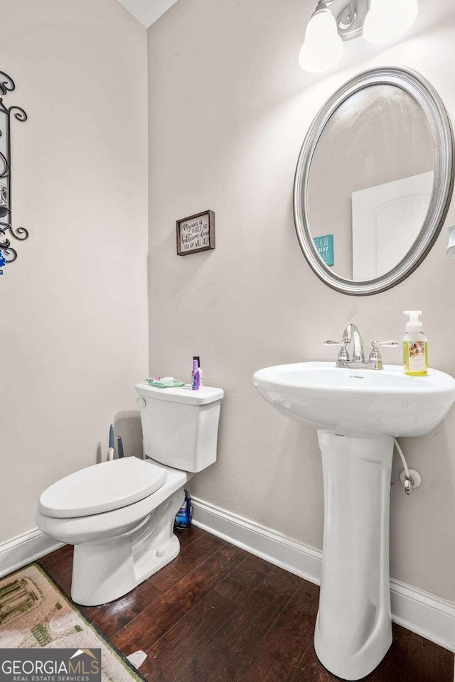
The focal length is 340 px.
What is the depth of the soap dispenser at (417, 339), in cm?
93.6
